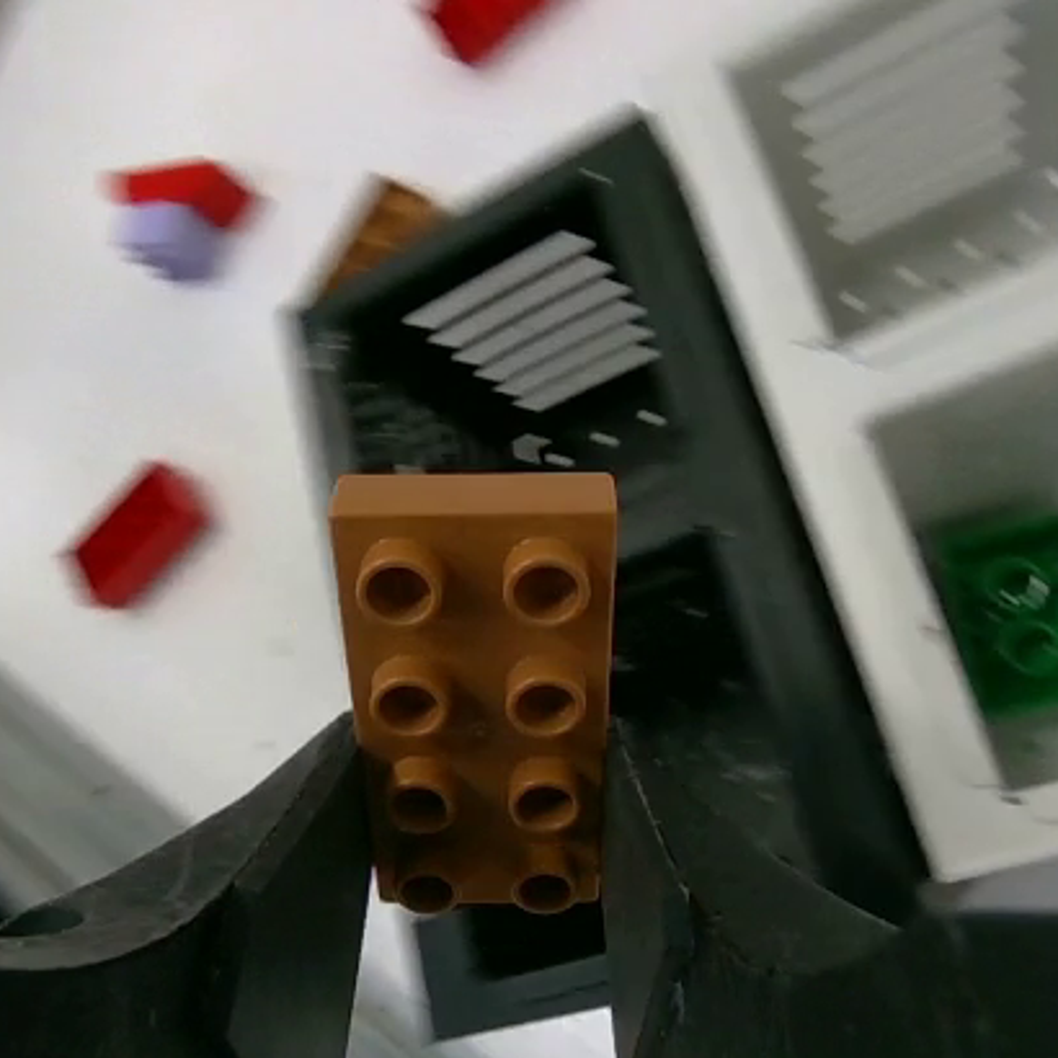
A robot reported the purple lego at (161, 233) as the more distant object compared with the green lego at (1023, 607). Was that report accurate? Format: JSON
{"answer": "yes"}
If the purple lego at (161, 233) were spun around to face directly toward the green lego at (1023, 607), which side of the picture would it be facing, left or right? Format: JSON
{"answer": "right"}
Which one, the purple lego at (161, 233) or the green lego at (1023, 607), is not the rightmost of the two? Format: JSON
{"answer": "the purple lego"}
